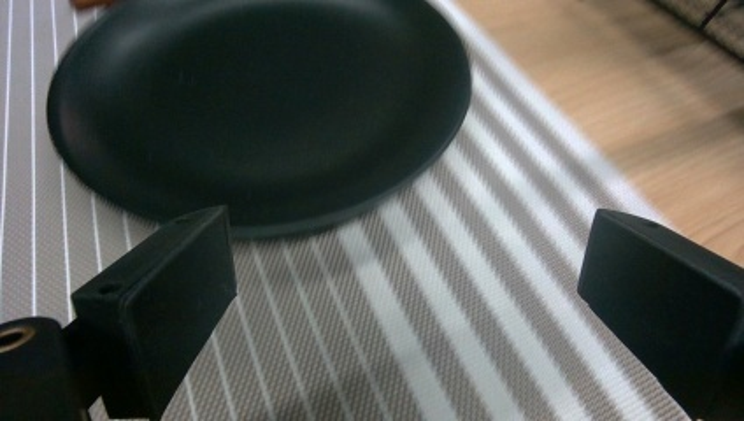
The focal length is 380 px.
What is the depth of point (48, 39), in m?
0.254
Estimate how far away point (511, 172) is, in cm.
20.5
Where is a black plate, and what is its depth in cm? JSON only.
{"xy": [272, 107], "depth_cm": 21.7}
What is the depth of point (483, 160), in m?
0.209
